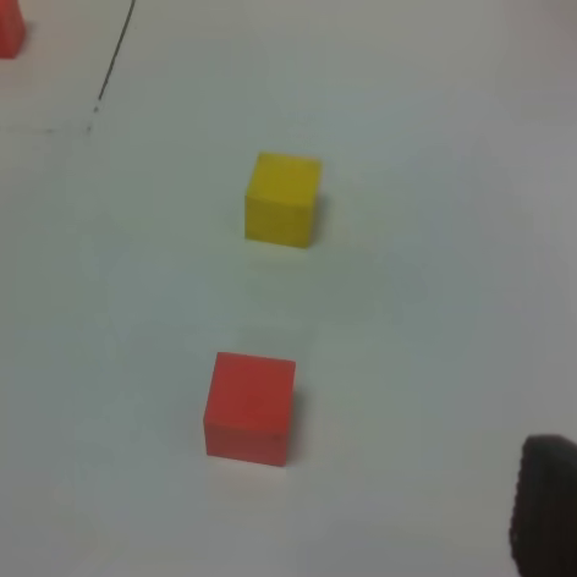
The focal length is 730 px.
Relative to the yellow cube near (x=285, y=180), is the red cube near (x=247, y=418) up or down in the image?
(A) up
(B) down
(B)
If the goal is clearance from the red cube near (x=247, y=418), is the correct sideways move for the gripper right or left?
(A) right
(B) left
(B)
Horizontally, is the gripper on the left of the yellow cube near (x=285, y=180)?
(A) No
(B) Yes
(B)
